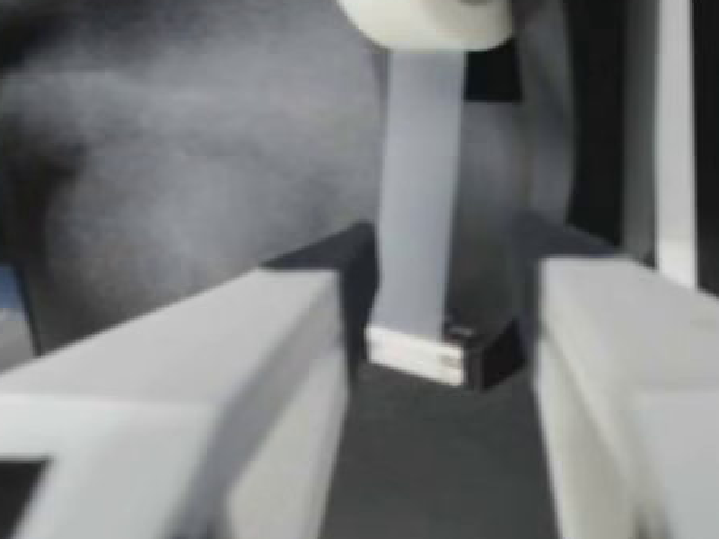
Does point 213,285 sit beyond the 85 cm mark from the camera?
No.

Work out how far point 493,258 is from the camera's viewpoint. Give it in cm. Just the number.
20.3

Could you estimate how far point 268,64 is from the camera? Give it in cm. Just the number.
29.9

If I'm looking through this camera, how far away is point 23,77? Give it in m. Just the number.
0.396

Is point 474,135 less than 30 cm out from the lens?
Yes.

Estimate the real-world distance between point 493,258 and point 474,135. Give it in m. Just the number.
0.026

